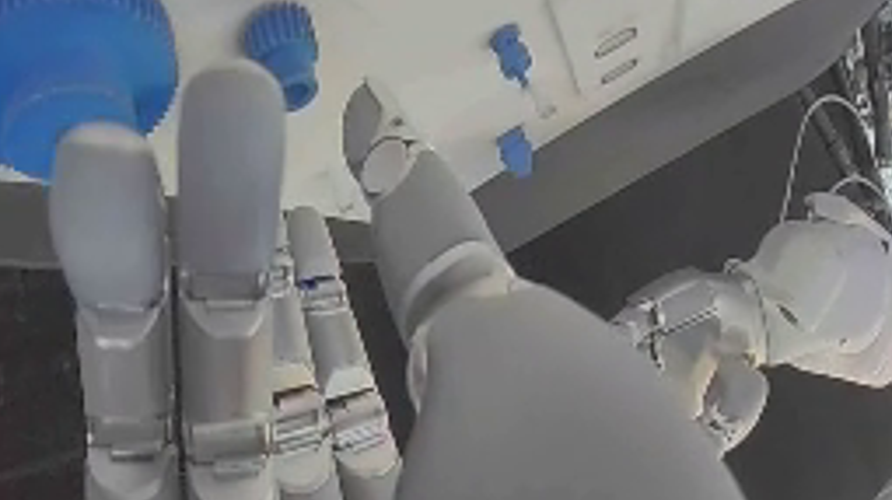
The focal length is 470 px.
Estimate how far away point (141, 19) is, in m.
0.09
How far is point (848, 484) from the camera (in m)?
1.04
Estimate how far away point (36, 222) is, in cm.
14.2
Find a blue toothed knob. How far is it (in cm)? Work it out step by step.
Position in the image: (285, 33)
Edge pixels: (259, 9), (316, 84)
Size in pixels = sqrt((316 - 259)^2 + (84 - 9)^2) = 94 px
True size ≈ 2.5 cm
Distance from the camera = focal length * true size / size in pixels = 470 * 2.5 / 94 = 12.5 cm
